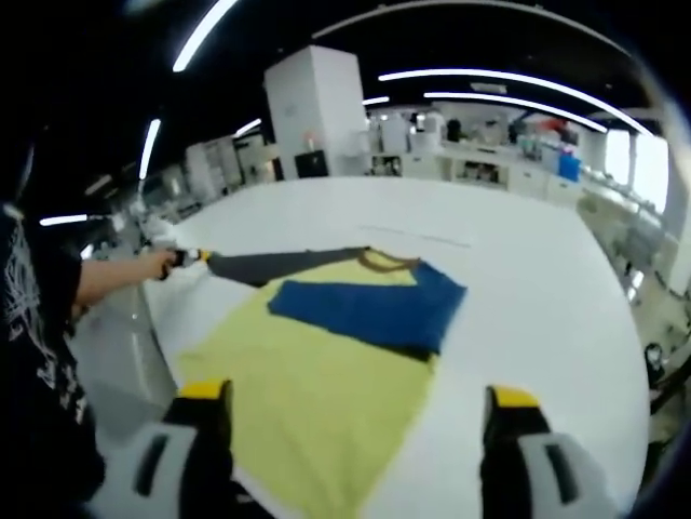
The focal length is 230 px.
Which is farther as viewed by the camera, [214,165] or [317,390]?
[214,165]

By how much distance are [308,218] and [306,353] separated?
54.6 cm

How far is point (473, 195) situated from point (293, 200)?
0.803m

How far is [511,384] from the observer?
0.206m

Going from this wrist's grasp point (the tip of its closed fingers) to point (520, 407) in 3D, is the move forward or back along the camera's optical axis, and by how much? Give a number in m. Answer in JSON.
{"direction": "back", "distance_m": 0.060}

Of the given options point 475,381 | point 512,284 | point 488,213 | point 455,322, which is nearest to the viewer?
point 475,381

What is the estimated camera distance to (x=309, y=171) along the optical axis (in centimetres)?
263.6

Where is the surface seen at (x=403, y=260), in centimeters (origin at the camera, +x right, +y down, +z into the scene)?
(9.8, -4.0, 44.7)

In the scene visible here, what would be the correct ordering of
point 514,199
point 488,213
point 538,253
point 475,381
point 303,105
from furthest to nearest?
point 303,105
point 514,199
point 488,213
point 538,253
point 475,381

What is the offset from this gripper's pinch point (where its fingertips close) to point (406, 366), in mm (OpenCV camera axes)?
(53, 50, 133)

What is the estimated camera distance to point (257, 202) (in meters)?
1.131

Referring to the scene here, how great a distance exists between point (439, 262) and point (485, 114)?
6.682m

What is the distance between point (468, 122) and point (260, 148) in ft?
18.671

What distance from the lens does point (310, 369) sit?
10.87 inches

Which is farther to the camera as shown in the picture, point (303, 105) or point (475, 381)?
point (303, 105)

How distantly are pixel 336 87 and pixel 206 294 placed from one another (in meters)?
3.250

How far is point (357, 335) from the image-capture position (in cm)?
30.9

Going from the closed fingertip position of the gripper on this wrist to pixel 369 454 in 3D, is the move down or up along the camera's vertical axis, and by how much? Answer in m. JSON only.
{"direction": "down", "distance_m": 0.119}

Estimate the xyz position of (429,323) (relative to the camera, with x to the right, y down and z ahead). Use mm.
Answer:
(102, 60, 294)

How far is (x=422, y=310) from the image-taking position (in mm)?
321

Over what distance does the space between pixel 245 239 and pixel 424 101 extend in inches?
269.34

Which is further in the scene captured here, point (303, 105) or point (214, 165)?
point (214, 165)

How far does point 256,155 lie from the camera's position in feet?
17.165

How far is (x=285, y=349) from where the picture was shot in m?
0.306

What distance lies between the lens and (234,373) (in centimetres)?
27.7

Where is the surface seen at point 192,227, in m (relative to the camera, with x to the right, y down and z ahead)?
(-0.943, -0.306, 1.056)

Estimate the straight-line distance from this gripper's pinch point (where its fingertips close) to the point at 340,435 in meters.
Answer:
0.133
